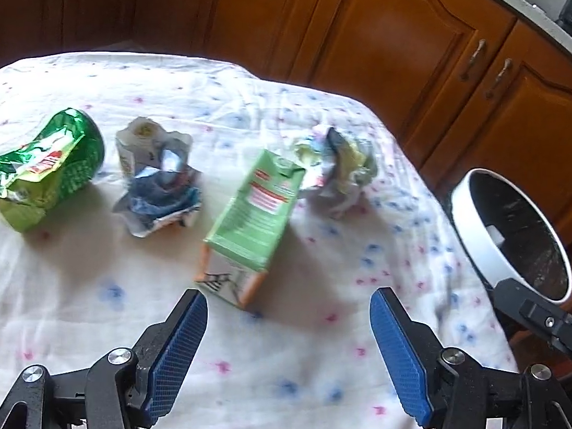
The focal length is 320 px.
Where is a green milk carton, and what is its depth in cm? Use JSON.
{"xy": [241, 241], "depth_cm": 15.2}
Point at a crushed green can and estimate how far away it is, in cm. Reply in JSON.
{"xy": [27, 180], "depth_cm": 14.0}
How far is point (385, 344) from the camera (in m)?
0.098
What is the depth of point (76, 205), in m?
0.182
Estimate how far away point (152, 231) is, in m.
0.175
